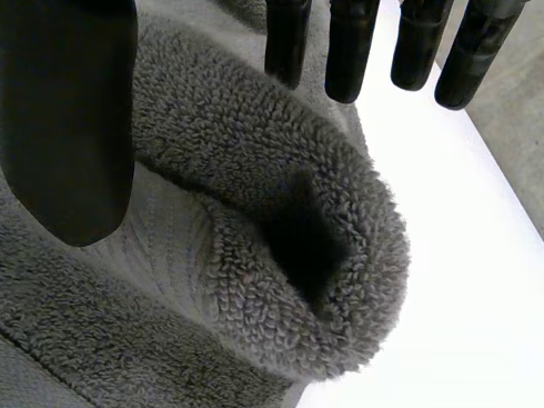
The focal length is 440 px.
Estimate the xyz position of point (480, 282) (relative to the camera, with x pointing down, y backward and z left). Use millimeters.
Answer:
(68, -372, -180)

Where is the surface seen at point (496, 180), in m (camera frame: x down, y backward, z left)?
(-0.030, -0.559, -0.292)

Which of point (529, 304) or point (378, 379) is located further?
point (529, 304)

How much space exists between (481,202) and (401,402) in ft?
1.007

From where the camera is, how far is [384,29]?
21.87 inches

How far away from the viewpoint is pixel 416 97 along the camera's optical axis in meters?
0.507

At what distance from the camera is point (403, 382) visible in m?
0.247

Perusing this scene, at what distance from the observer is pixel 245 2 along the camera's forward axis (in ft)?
0.887

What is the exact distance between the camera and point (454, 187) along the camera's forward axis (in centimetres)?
44.3

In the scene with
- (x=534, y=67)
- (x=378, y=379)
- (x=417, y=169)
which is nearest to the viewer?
(x=378, y=379)

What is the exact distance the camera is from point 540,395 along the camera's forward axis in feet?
1.130

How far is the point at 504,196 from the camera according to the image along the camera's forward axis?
0.548 m

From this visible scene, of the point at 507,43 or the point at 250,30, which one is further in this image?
the point at 507,43

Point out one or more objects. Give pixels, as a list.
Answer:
- towel (265, 228)

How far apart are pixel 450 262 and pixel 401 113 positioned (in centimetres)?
16.6

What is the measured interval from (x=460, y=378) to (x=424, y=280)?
0.067m

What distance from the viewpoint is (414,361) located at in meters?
0.261

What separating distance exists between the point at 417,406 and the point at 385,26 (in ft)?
1.573
